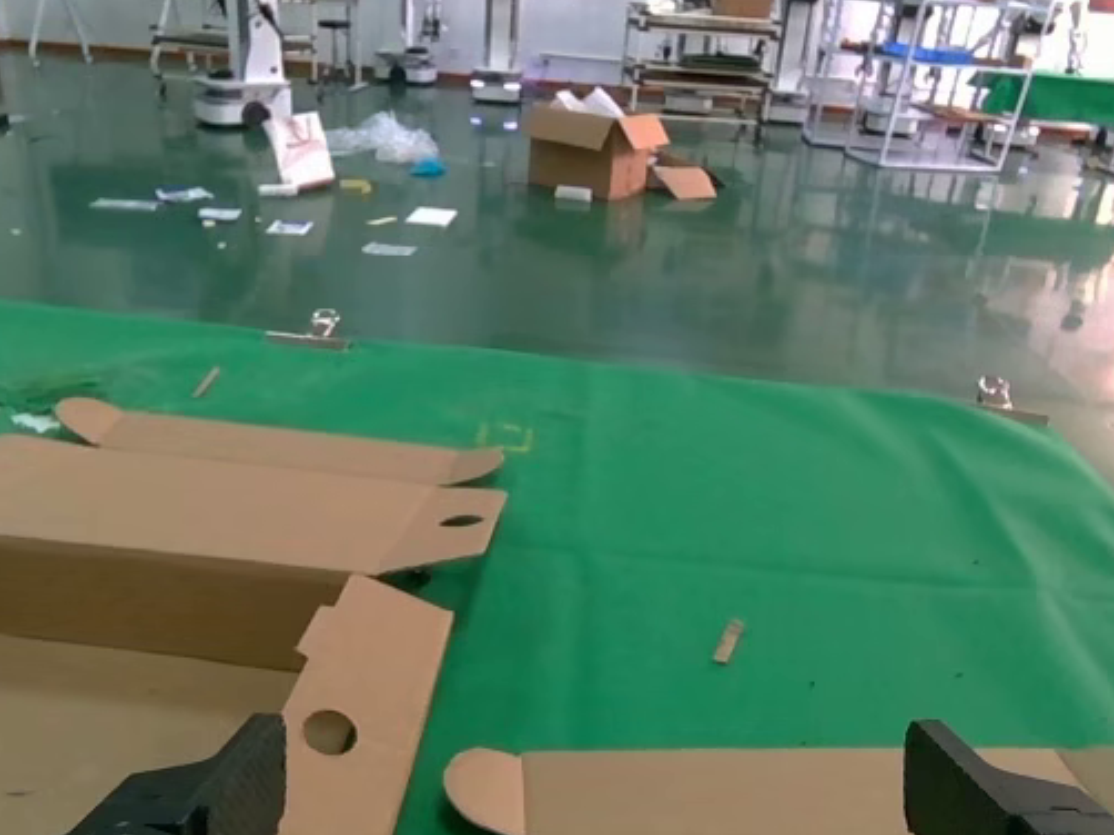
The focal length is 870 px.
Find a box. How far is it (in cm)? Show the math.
Pixel: (595, 152)
Endpoints: (531, 149), (646, 160)
Apparent span = √((646 − 531)² + (160 − 149)²) = 116 px
Physical span ≈ 54.1 cm
Depth = focal length × physical span ÷ apparent span = 870 × 54.1 ÷ 116 = 405.8 cm
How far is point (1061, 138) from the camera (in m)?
5.638
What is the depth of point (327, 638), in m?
0.345
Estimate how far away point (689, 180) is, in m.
4.186
